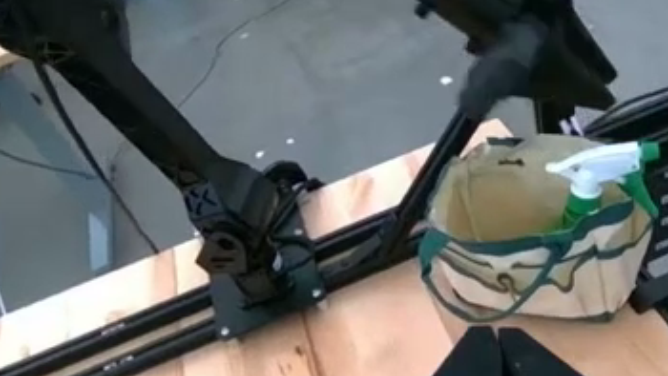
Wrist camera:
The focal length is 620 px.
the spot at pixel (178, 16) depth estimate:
390 cm
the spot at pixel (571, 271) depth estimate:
50 cm
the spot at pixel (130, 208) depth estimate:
248 cm
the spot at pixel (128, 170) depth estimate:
271 cm
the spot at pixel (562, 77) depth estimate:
41 cm
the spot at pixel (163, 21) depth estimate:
392 cm
